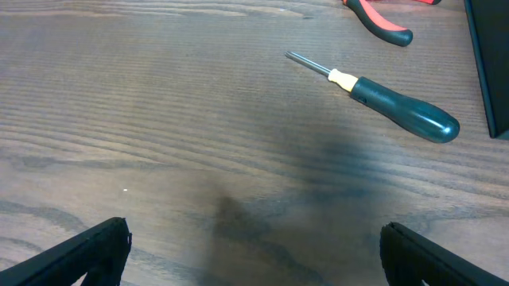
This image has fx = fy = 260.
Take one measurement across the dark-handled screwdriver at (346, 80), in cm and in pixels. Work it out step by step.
Actual size ≈ 15.0 cm
Endpoints: (287, 51), (456, 136)
Apparent size = sqrt((456 - 287)^2 + (136 - 51)^2) = 189 px
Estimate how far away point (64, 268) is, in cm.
6.5
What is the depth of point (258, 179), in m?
0.190
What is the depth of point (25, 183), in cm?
21.6
